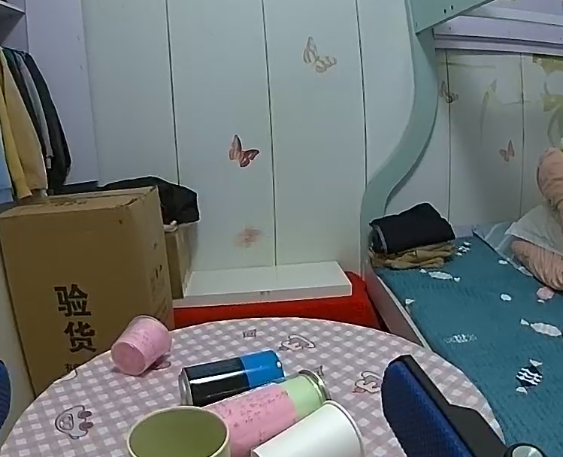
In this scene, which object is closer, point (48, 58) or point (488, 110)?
point (48, 58)

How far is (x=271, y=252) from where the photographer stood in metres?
1.963

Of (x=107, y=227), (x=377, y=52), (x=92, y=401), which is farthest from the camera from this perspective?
(x=377, y=52)

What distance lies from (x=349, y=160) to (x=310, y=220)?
297 mm

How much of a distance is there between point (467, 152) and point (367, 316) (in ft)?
2.818

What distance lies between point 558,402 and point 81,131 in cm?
183.0

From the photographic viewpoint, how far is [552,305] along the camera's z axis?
1313 mm

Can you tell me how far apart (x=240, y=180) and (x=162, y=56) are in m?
0.599

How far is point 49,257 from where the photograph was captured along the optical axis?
3.860ft

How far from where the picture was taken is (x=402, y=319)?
1433 mm

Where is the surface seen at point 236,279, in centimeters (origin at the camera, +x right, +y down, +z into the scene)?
(-17.5, 19.9, 181.7)

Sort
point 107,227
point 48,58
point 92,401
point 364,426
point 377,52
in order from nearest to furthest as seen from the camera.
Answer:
point 364,426
point 92,401
point 107,227
point 48,58
point 377,52

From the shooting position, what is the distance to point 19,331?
124.4cm

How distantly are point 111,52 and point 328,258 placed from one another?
1.254 metres

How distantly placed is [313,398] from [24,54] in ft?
5.480

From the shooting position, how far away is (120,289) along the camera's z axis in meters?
1.218

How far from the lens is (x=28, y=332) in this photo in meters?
1.240

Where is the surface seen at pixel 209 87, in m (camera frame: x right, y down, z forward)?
(-0.276, -0.565, 1.789)

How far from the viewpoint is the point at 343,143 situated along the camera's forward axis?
6.195ft

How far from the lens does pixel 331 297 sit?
1668mm

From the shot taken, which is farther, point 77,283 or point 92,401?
point 77,283

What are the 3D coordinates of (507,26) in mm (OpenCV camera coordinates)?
(1047, -872, 1758)

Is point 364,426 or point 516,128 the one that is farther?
point 516,128
